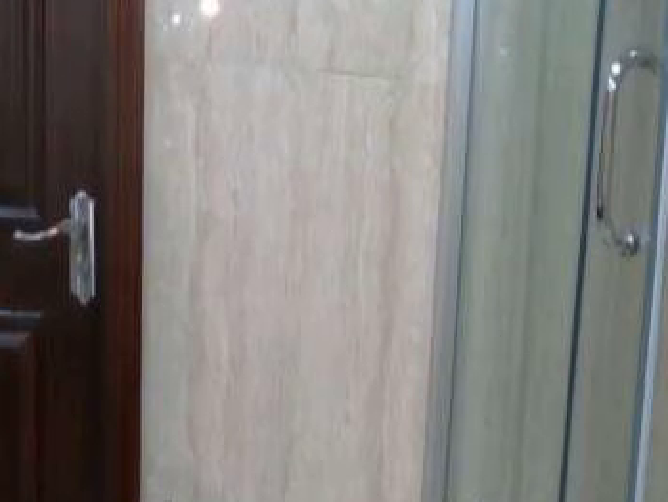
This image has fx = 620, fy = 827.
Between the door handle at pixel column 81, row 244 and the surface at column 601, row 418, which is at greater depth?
the door handle at pixel column 81, row 244
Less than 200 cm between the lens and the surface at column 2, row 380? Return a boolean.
true
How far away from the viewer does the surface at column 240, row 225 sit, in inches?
40.9 in
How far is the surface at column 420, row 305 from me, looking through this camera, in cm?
110.0 cm
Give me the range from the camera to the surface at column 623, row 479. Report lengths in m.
0.669 m
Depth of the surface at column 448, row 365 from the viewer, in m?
1.076 m
